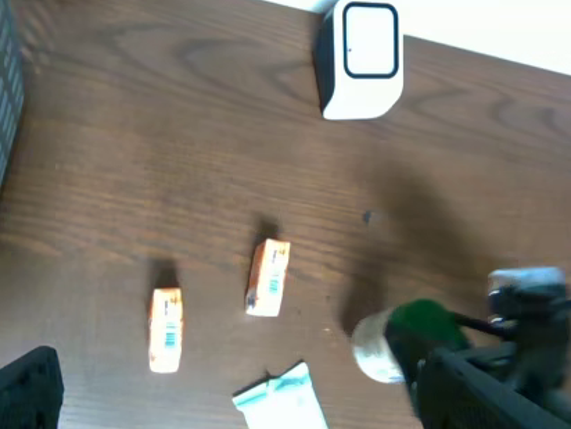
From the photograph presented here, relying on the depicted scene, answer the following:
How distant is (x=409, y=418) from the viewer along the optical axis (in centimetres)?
52.6

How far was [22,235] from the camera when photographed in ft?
1.386

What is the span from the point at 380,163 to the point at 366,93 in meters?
0.095

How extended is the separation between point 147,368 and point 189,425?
2.77 inches

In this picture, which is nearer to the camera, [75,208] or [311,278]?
[75,208]

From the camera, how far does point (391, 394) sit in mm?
525

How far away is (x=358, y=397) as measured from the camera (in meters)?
0.510

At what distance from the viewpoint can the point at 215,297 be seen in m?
0.478

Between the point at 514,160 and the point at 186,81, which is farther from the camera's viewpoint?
the point at 514,160

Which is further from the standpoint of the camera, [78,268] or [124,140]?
[124,140]

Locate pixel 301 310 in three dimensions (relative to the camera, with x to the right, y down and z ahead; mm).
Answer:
(16, 107, 508)

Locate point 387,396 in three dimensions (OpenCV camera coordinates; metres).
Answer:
(0.113, 0.205, 0.523)

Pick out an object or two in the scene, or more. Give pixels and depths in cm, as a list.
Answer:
- jar (381,346): 44.0 cm

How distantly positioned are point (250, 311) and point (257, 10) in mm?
377

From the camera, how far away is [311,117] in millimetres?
565

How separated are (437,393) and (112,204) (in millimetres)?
427

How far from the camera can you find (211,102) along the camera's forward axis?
52.3 centimetres

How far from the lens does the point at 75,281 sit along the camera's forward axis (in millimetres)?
432
